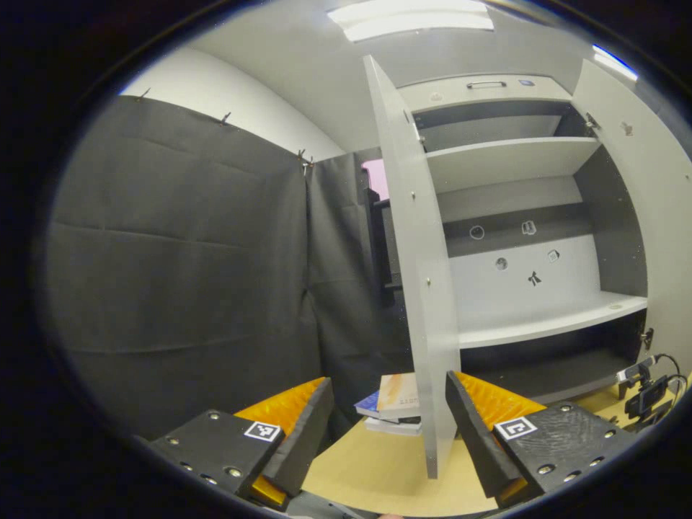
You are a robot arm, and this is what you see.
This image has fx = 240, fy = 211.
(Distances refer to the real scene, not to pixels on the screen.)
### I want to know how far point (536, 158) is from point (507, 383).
about 27.6 in

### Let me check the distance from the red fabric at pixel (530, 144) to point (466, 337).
No red fabric in view, so I can't say.

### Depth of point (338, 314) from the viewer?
about 45.5 in

